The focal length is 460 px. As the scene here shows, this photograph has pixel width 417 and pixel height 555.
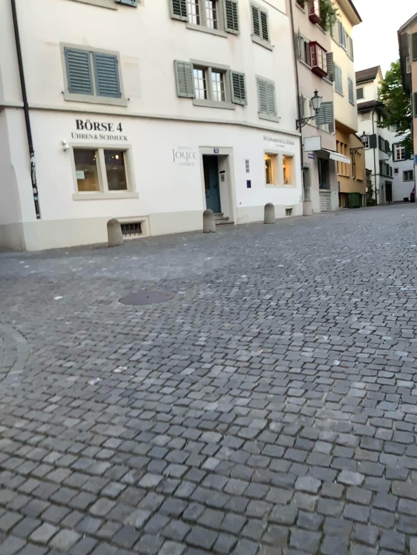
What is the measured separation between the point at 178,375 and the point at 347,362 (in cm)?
126

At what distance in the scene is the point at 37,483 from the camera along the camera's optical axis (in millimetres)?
2334

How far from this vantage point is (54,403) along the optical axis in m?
3.21

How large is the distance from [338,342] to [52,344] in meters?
2.72

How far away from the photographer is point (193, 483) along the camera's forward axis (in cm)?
219

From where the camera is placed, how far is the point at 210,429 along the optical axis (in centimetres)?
266

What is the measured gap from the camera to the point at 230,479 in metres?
2.19

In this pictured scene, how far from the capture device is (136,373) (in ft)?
11.9

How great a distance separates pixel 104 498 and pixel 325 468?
1.05 meters

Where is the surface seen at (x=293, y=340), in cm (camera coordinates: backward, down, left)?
(-399, 60, -74)

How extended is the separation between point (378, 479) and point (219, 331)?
8.20ft

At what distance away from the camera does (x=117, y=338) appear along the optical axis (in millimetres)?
4582

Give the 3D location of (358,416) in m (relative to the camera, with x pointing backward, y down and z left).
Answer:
(-2.63, 0.82, -0.86)

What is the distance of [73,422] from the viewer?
2.90 m

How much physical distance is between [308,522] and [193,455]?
29.1 inches

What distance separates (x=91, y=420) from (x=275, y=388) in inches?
47.8

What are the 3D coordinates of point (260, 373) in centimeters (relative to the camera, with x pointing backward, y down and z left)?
(-338, 74, -39)

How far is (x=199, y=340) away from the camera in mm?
4270
